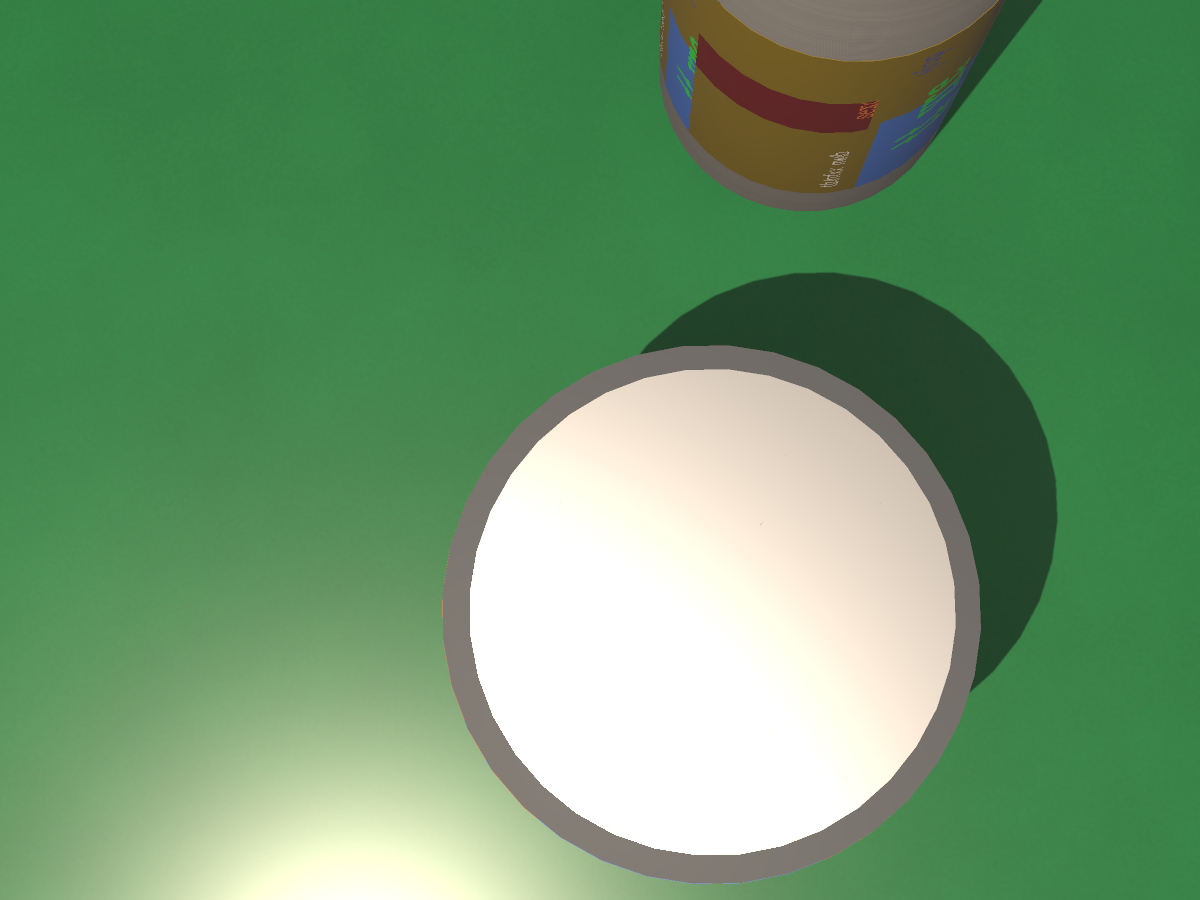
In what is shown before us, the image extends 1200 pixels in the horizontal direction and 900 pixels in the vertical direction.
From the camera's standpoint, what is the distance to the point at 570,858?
1.392ft

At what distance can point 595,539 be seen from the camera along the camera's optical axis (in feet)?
1.053

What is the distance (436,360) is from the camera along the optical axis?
436 mm

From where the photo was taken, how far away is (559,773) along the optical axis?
1.041ft

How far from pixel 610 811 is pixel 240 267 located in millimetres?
162

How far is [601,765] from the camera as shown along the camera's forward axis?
31.7 centimetres

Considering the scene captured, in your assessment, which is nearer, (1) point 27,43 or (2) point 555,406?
(2) point 555,406

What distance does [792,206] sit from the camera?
43.5cm

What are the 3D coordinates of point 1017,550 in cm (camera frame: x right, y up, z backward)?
(7.6, -1.8, -43.0)

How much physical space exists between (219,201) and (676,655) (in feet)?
0.536

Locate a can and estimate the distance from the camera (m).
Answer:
[711,614], 0.320 m

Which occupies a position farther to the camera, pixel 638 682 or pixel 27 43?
pixel 27 43

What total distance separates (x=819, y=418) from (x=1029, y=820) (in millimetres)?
133

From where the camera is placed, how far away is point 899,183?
0.439m

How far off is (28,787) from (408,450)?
0.092 m

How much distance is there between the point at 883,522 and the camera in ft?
1.053

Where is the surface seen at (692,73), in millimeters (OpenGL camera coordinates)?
(15, 62, -390)

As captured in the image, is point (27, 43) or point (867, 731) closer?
point (867, 731)
